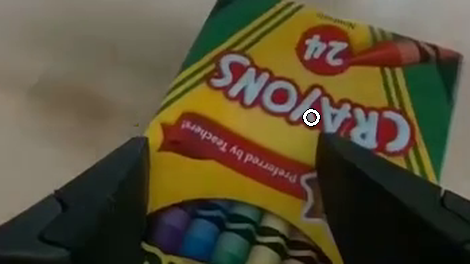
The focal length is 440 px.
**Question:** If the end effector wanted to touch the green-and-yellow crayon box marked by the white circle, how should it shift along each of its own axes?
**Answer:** Right 19 millimetres / up 7 millimetres / forward 12 millimetres.

